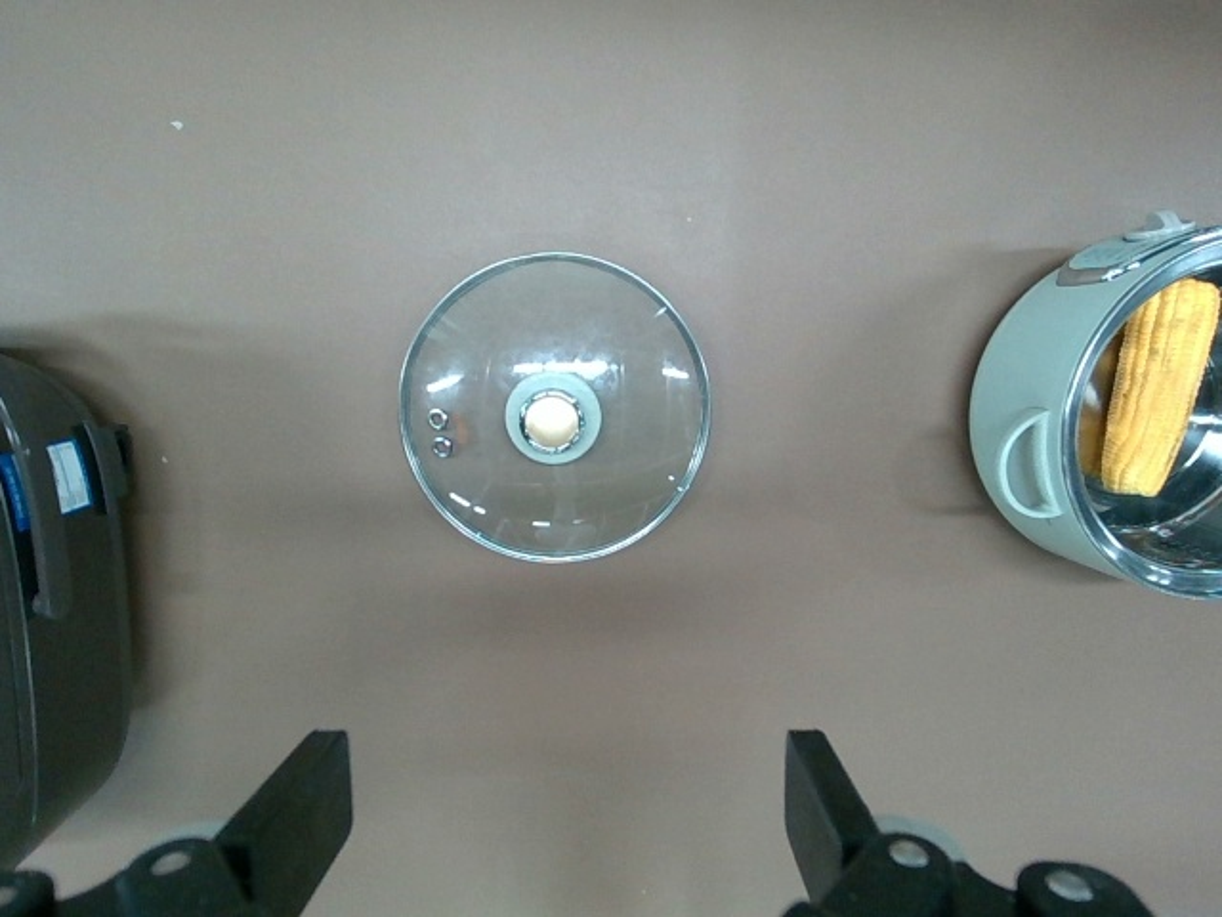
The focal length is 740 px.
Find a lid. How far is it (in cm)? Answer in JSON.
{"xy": [554, 386], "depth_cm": 54.5}
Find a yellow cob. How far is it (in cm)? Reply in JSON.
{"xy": [1169, 333], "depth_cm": 49.9}
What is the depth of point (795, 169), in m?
0.558
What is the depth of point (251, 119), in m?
0.533
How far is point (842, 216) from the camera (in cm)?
56.5
